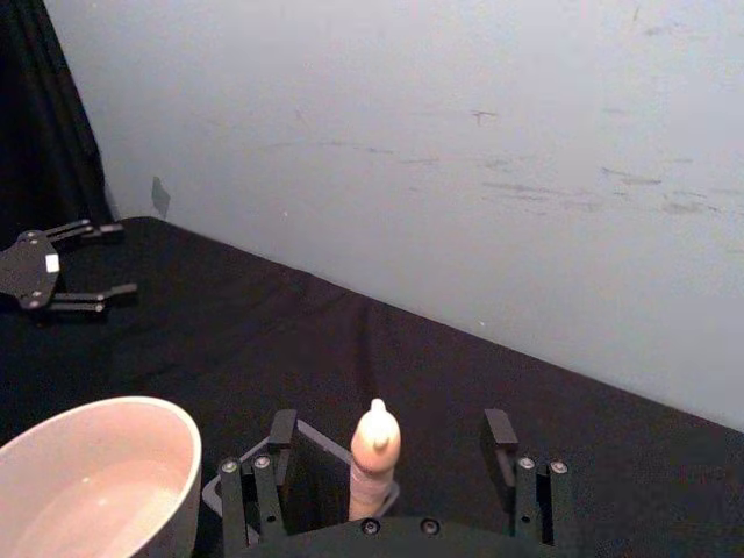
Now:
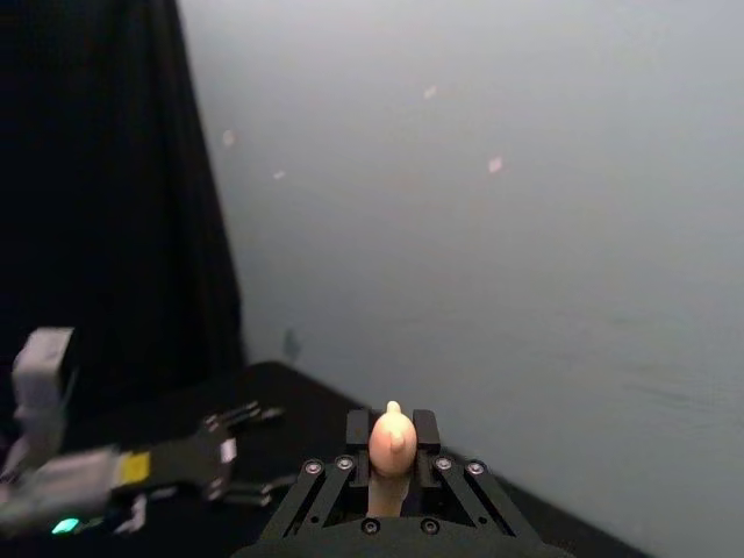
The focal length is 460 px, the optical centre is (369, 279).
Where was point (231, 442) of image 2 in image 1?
[56, 256]
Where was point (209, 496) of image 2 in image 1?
[27, 306]
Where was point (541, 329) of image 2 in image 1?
[403, 136]
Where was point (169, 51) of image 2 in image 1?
out of view
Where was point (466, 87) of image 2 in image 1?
out of view
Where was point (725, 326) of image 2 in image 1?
[567, 107]
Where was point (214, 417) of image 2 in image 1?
[36, 233]
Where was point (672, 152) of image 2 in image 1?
out of view
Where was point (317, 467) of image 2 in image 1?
on the gripper
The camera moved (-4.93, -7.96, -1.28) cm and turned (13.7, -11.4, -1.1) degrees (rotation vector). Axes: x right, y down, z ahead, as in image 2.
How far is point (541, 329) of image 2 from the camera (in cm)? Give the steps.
Match in image 1: (403, 136)
Lens distortion: small
With the camera's turn undone = (403, 136) rotated by (-13.7, 11.4, 1.1) degrees = (496, 249)
Parallax in y = 249 - 329 = -80 px
Pixels from centre = 249 - 279 = -30 px
Depth = (focal length * move down - pixels from centre * move ahead) / parallax = (460 * (-7.96) - (-30) * (-1.28)) / (-80) = (-3661.6 - 38.4) / (-80) = -3700 / (-80) = 46.2 cm
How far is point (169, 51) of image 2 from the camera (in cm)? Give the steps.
Match in image 1: out of view, so can't triangulate
Depth by eye ~ 90.1 cm
